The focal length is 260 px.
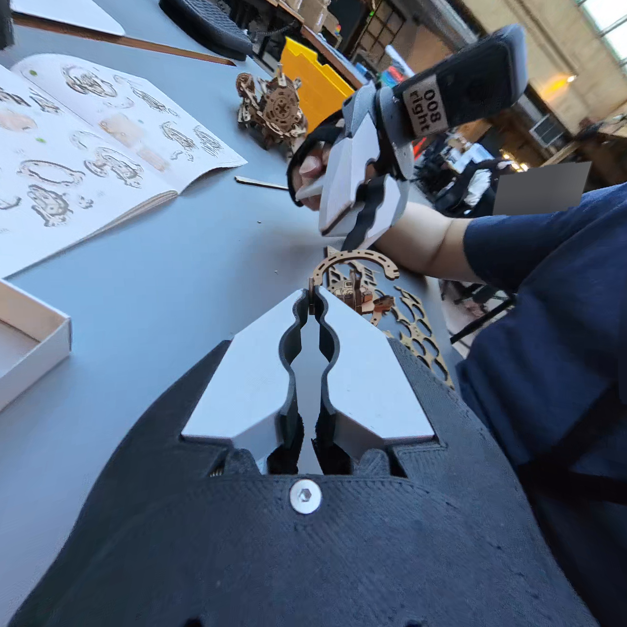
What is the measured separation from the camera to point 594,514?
0.625 feet

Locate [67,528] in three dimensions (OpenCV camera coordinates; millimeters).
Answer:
(-91, 79, 97)

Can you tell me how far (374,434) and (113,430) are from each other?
0.400ft

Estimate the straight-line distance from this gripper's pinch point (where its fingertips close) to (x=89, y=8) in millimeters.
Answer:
477

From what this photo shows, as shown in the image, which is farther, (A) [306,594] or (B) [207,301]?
(B) [207,301]

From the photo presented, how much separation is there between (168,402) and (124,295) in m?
0.12

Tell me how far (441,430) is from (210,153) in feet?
1.07

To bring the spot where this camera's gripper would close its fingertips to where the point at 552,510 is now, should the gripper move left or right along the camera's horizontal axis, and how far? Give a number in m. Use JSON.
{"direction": "right", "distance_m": 0.190}

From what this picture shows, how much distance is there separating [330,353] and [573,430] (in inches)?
9.95

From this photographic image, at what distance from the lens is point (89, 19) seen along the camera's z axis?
304 mm

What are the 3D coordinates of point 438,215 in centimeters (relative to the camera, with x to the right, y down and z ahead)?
(20.7, -16.3, 43.6)

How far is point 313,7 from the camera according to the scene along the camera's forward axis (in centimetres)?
442.4

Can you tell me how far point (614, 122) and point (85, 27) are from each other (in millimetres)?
8000

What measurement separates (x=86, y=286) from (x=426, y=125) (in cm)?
28.0

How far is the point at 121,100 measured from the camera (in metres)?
0.23

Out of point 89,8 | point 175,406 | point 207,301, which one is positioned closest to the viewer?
point 175,406

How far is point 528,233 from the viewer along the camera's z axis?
33.7cm

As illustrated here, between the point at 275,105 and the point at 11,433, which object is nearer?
the point at 11,433

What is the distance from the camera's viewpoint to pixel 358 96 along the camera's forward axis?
0.18 metres

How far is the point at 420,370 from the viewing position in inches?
3.24

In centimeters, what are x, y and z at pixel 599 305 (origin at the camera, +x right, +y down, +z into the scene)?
(26.4, -0.7, 24.3)

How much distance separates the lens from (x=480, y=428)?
0.216 ft

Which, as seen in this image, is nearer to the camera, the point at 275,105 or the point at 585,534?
the point at 585,534

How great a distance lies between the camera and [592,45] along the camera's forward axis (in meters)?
4.66

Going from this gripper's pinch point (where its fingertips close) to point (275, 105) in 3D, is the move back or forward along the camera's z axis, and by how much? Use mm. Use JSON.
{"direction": "forward", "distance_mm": 216}

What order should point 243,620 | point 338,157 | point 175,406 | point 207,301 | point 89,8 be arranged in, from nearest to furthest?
point 243,620 → point 175,406 → point 338,157 → point 207,301 → point 89,8

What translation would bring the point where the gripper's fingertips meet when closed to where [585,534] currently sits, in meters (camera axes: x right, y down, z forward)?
(0.198, 0.174, 0.038)
